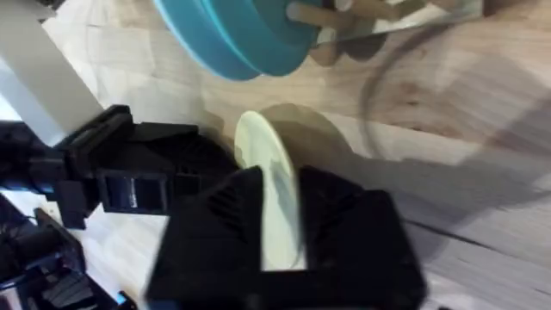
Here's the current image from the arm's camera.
Prompt: how much further back is the plate located at x=259, y=142 compared to the spot at x=534, y=66
Use mm.
Response: 79

Prompt: Taking the spot at x=496, y=205 as the closer one, how much farther is the spot at x=59, y=68 (mm)?
Response: 69

Prompt: how about the spot at x=318, y=97, is it farther than 400 mm from the camera
Yes or no?
Response: no

Prompt: Can you see whether the spot at x=288, y=66 or the spot at x=484, y=235 is farther from the camera?
Response: spot at x=484, y=235

Prompt: What's the range from the camera to the spot at x=172, y=73 (mm)?
Response: 303

Prompt: Could you work out the distance between the plate located at x=259, y=142 and the spot at x=484, y=235 (mm)?
Response: 147

